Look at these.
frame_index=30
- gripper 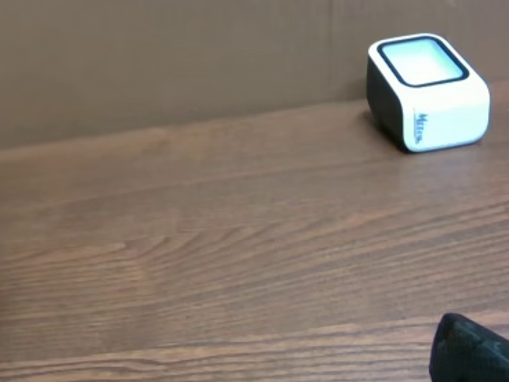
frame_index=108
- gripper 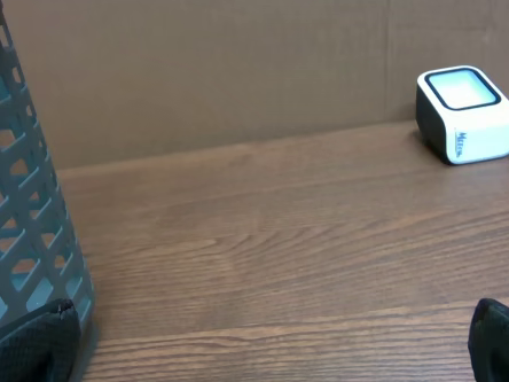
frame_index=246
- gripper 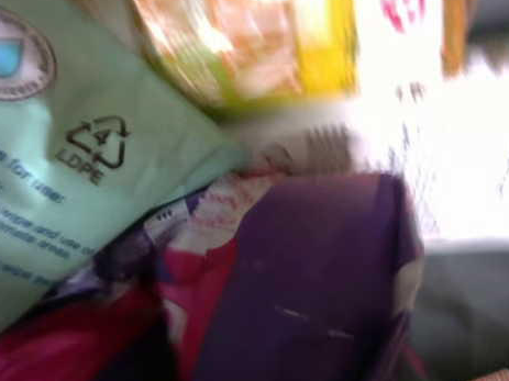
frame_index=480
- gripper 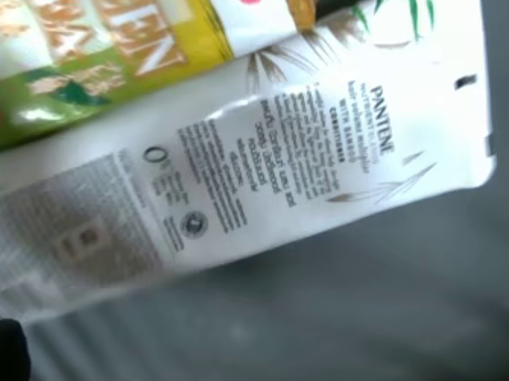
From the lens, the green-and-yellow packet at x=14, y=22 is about 0.117 meters away.
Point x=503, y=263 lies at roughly 0.181 meters from the camera.
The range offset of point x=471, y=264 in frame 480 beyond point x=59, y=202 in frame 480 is 0.055 meters.
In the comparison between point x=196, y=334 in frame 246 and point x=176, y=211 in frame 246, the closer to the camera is point x=196, y=334 in frame 246.
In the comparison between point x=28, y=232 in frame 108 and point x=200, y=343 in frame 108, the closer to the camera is point x=28, y=232 in frame 108.
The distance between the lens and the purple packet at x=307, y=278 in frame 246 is 0.064 meters.
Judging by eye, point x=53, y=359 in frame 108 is 0.087 meters from the camera.
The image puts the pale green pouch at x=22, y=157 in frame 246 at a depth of 0.074 meters.
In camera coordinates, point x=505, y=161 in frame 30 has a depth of 0.463 meters.
